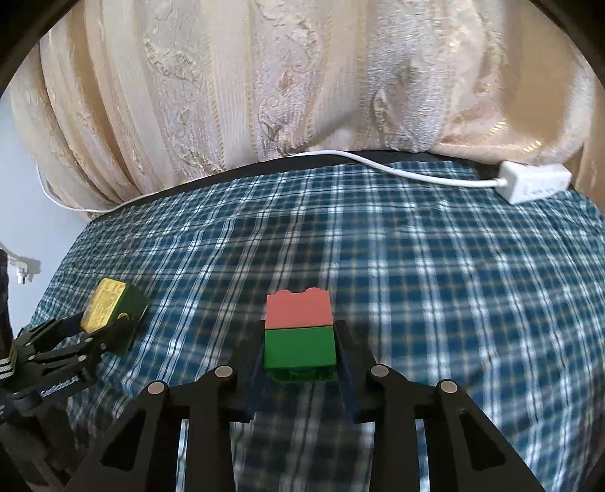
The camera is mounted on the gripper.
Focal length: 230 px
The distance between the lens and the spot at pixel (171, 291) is 20.3 cm.
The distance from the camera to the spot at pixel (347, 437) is 10.2 cm.
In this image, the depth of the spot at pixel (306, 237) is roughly 21.3 cm.
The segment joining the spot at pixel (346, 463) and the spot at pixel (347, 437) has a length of 1.7 cm.
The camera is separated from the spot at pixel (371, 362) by 8.2 cm.
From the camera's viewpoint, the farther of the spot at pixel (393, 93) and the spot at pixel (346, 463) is the spot at pixel (393, 93).
